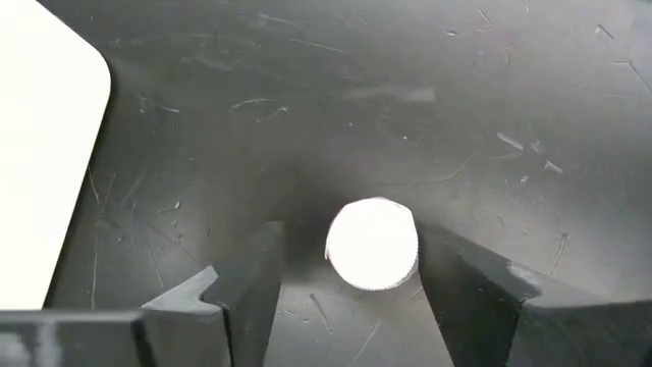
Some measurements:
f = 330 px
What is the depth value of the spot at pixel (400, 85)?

Maybe 16.0 centimetres.

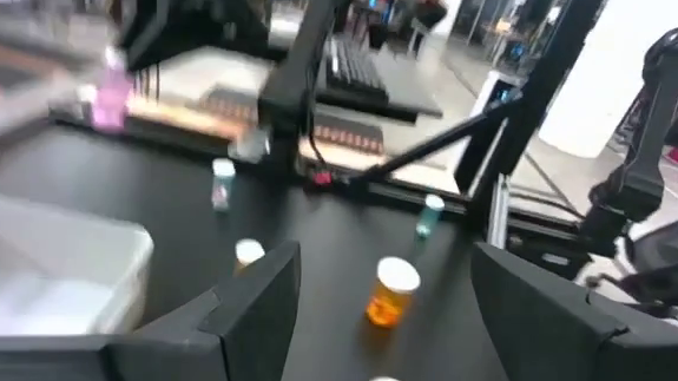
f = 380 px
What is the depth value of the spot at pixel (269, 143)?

Maybe 65.0 centimetres.

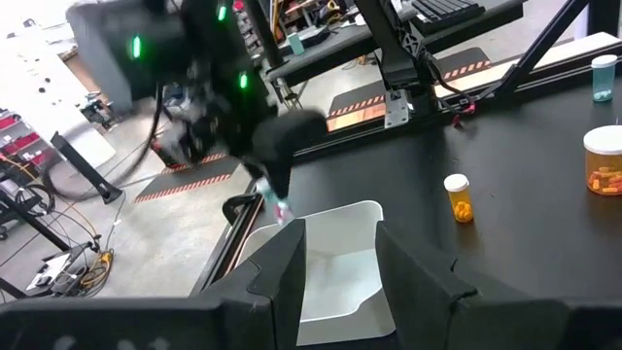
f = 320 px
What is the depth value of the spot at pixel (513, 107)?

Maybe 55.7 centimetres.

